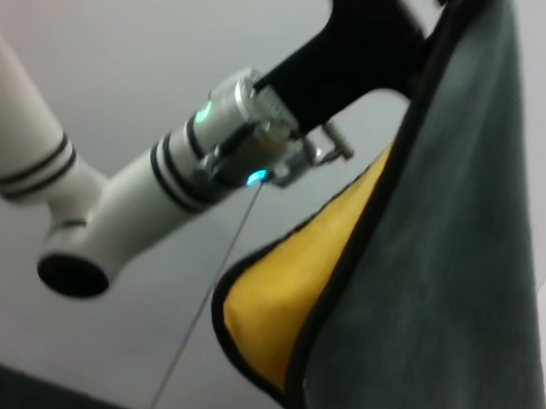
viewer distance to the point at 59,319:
659mm
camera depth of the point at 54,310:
657mm
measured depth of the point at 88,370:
672mm
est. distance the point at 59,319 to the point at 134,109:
239mm
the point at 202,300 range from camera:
691mm
